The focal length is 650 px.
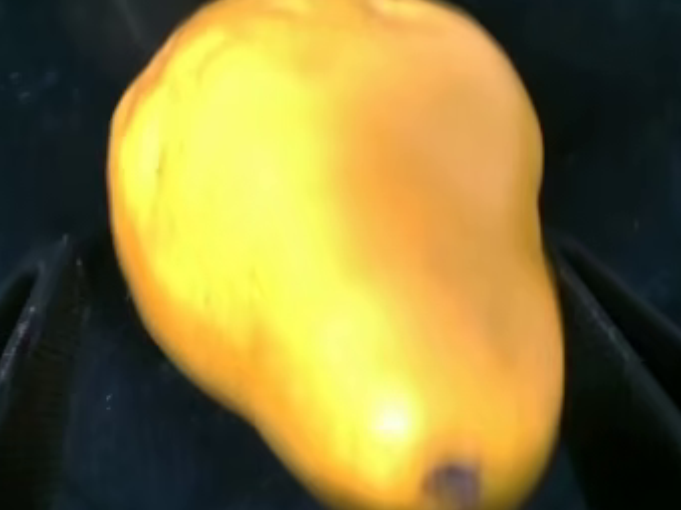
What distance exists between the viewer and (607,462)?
0.09 m

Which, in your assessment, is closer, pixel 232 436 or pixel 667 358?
pixel 667 358

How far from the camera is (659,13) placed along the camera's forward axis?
143 millimetres

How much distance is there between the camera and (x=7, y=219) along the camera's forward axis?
122mm

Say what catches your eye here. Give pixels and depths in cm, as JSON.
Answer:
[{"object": "lumpy yellow pear", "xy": [346, 241], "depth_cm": 6.5}]

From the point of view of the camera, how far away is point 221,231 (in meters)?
0.07

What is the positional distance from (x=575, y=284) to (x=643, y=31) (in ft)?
0.23

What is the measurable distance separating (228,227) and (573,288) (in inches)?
2.16

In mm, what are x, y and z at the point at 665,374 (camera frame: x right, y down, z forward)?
(41, 15, 90)

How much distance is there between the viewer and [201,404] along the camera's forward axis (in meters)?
0.14

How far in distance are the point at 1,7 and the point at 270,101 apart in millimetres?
73

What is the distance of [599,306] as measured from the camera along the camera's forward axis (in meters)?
0.10

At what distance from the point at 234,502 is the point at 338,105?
0.358 feet

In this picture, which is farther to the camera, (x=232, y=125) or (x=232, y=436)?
(x=232, y=436)

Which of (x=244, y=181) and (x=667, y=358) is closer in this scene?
(x=244, y=181)

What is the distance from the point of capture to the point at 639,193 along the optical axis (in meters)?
0.15

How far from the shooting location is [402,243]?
0.07 meters

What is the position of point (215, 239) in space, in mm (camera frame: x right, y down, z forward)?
(-14, -2, 71)
